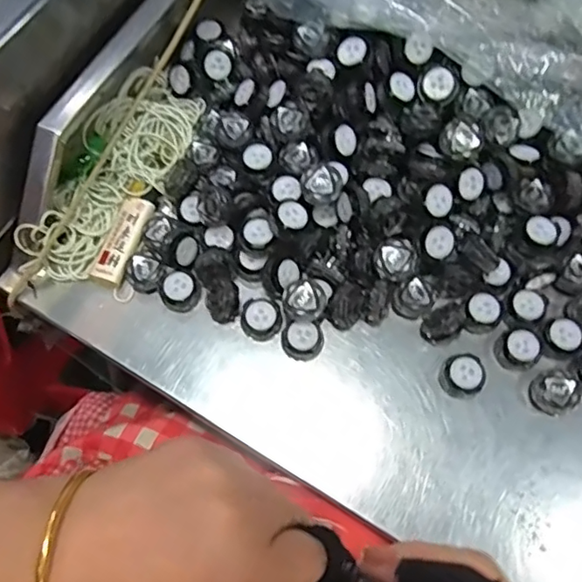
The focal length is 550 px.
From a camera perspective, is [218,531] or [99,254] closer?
[218,531]

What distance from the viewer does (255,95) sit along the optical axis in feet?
1.33

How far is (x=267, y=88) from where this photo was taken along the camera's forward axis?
1.373 feet

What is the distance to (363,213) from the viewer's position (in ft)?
1.23

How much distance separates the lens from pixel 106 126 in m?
0.41

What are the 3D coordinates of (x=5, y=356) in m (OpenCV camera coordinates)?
(-0.508, 0.116, 0.956)

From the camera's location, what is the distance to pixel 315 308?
357 millimetres

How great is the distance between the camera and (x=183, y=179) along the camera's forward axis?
0.39 meters

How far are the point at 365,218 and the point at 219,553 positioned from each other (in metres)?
0.24

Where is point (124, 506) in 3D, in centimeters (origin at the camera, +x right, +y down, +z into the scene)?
(-6.4, 8.3, 20.7)

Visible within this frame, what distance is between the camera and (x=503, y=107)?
1.269ft

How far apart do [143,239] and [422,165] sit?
198mm

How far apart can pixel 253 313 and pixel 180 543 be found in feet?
0.62

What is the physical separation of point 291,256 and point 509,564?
0.764ft

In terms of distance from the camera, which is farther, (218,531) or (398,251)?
(398,251)

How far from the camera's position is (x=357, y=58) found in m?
0.40

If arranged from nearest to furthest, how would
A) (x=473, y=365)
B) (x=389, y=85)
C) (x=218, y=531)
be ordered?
(x=218, y=531) < (x=473, y=365) < (x=389, y=85)

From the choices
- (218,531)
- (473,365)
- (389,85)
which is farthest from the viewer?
(389,85)

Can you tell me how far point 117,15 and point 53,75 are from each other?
0.06 m

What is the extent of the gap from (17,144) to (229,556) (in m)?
0.30

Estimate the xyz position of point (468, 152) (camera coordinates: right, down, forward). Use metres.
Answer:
(0.118, -0.092, 0.381)

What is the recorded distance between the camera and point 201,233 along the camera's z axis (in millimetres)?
391
